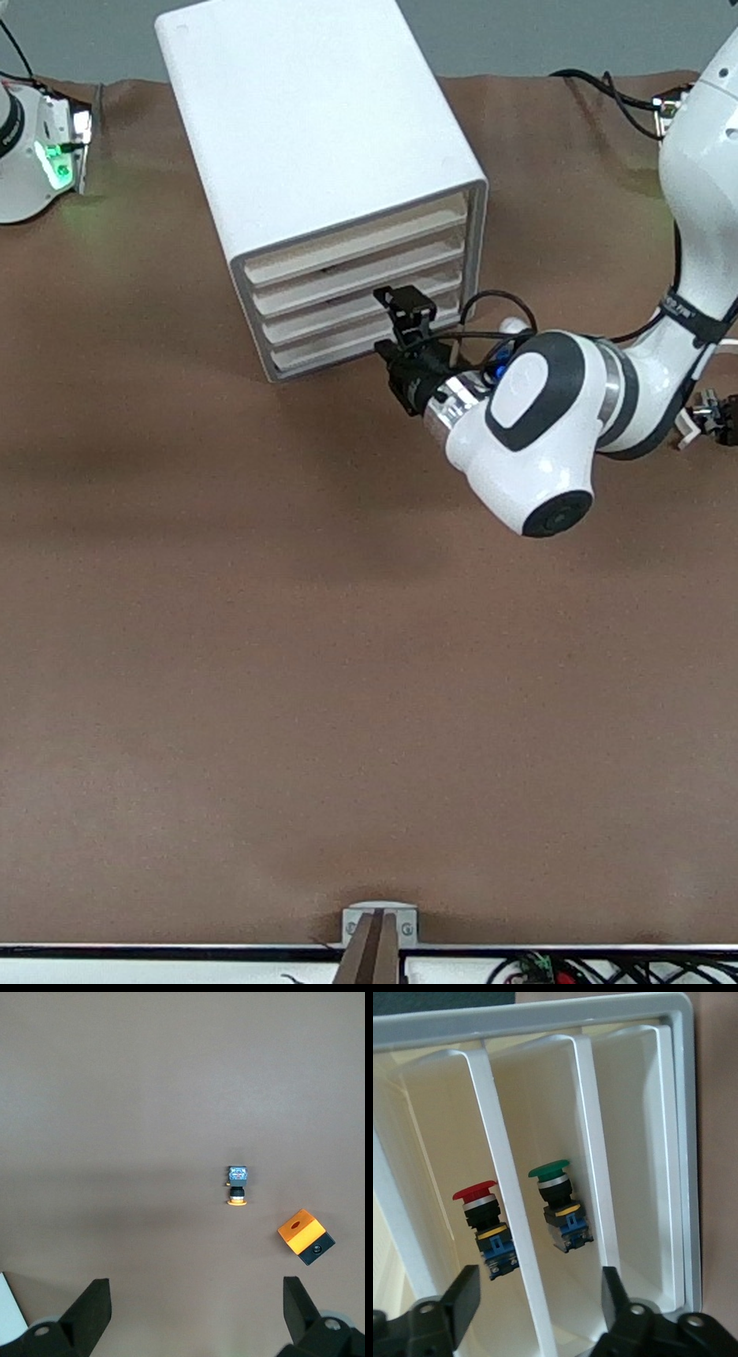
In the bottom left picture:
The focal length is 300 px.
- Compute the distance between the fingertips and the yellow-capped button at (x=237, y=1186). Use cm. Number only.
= 41.9
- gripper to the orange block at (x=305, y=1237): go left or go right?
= right
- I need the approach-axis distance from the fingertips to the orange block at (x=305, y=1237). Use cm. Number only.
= 37.5
